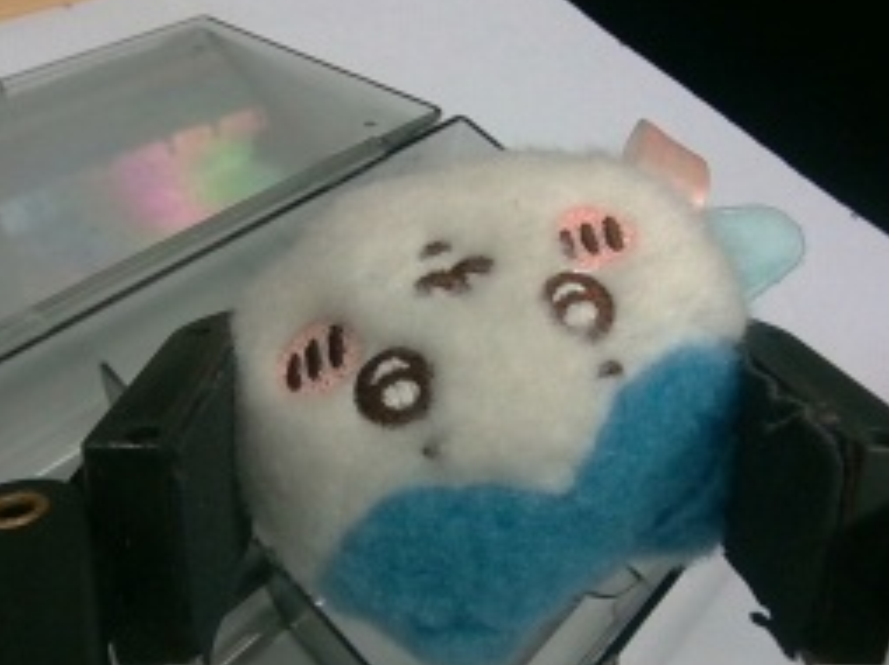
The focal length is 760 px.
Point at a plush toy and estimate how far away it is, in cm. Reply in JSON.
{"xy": [498, 393], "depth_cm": 6.9}
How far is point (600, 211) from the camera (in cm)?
7.5
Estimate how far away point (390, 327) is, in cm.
7.2
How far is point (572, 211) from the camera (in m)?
0.074
